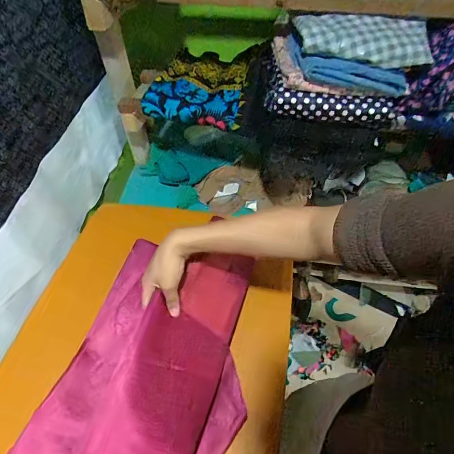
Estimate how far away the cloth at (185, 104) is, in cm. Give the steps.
Opposite edges: (142, 96), (239, 114)
Physical size ~ 23.2 cm
Apparent size = sqrt((239 - 142)**2 + (114 - 96)**2) = 99 px
Focal length ~ 350 px
Depth = focal length * physical size / apparent size = 350 * 23.2 / 99 = 82.0 cm
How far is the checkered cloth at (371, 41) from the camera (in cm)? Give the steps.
Opposite edges: (299, 35), (428, 44)
Physical size ~ 23.2 cm
Apparent size = sqrt((428 - 299)**2 + (44 - 35)**2) = 129 px
Depth = focal length * physical size / apparent size = 350 * 23.2 / 129 = 62.9 cm
